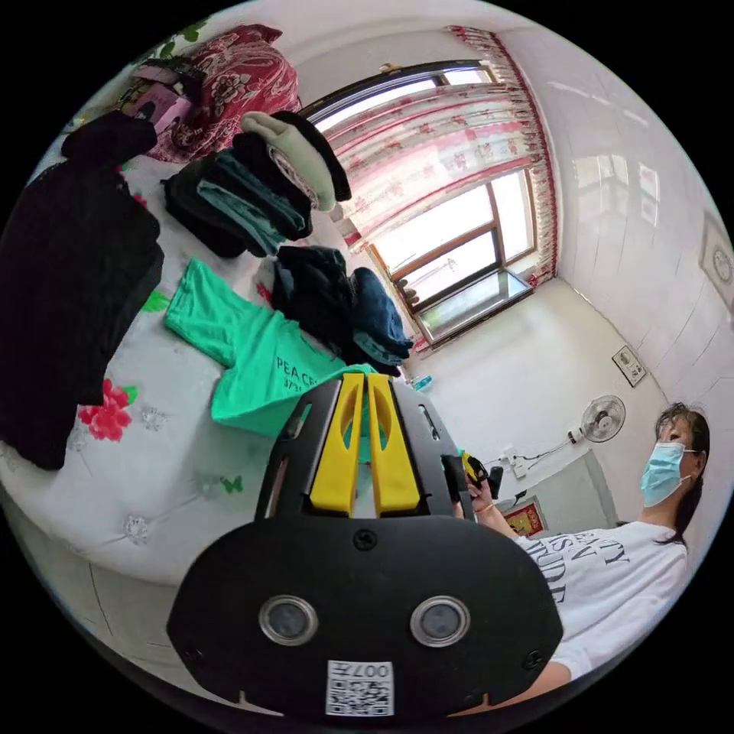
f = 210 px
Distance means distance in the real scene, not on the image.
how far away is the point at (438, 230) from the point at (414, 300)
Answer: Around 110.4 cm
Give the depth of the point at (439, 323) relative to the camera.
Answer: Around 331.3 cm
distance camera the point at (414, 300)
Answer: Around 315.9 cm
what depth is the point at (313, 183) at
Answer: Around 55.6 cm
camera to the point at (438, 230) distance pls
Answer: Around 235.6 cm
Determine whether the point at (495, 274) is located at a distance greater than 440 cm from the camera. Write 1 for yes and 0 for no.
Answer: 0
